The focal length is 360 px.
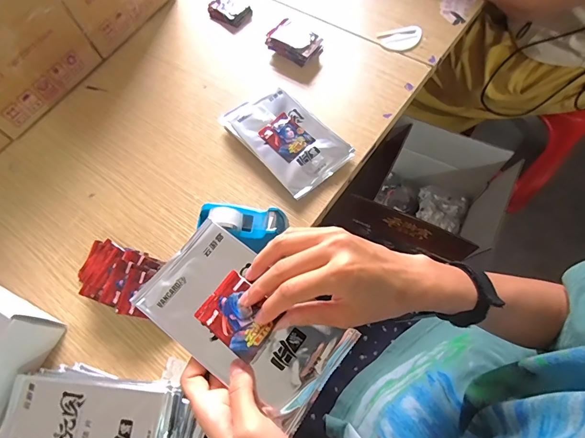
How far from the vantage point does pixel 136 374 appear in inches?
16.39

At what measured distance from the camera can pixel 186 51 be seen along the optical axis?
63.0 cm

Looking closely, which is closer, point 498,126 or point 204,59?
point 204,59

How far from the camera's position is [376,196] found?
1.196 m

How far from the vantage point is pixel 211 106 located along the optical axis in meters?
0.577

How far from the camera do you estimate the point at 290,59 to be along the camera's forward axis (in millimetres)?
590

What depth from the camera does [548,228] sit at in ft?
4.023

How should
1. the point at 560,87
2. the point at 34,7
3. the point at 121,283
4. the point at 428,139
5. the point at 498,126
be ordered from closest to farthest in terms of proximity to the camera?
the point at 121,283
the point at 34,7
the point at 560,87
the point at 428,139
the point at 498,126

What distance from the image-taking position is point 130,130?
56.7 cm

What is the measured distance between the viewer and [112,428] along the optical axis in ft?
1.185

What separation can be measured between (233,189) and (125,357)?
0.253 meters

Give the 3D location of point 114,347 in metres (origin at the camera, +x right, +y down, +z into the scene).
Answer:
(-0.217, 0.157, 0.433)

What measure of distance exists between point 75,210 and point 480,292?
1.736ft

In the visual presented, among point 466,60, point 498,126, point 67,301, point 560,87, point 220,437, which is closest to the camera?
point 220,437

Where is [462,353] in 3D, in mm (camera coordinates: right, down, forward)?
(223, 177, 467)

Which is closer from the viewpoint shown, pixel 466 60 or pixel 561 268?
pixel 466 60

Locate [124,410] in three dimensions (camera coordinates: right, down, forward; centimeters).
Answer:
(-17.3, 19.8, 36.6)

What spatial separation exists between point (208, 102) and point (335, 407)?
507 millimetres

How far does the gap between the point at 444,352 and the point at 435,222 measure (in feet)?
2.451

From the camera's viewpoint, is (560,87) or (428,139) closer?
(560,87)

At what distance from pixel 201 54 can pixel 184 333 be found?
0.506 m

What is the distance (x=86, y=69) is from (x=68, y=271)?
362mm

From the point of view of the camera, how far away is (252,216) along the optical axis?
44.0cm
